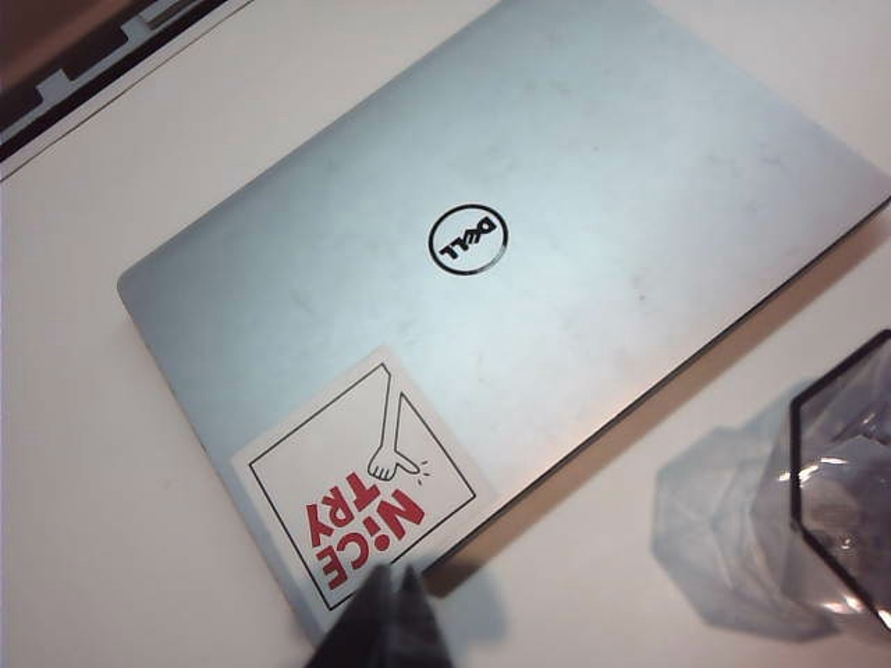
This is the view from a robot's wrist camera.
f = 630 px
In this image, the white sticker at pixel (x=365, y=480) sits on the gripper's left.
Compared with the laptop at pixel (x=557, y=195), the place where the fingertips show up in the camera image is lower.
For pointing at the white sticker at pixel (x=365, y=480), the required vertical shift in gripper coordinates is down.
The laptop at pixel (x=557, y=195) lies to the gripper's right.
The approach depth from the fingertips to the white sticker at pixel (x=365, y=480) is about 15 cm.
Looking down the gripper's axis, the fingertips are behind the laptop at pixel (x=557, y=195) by 24 cm.
